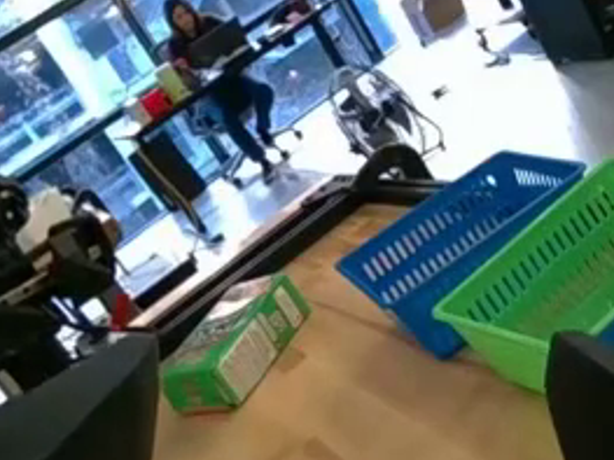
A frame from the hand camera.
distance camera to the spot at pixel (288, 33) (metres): 4.25
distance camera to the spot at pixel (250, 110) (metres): 4.28
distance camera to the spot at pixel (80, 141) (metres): 4.12
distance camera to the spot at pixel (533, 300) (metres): 0.43
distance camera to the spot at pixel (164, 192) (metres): 4.25
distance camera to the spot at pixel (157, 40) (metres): 4.12
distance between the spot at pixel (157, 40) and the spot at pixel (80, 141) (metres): 0.68
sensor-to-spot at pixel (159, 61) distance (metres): 4.11
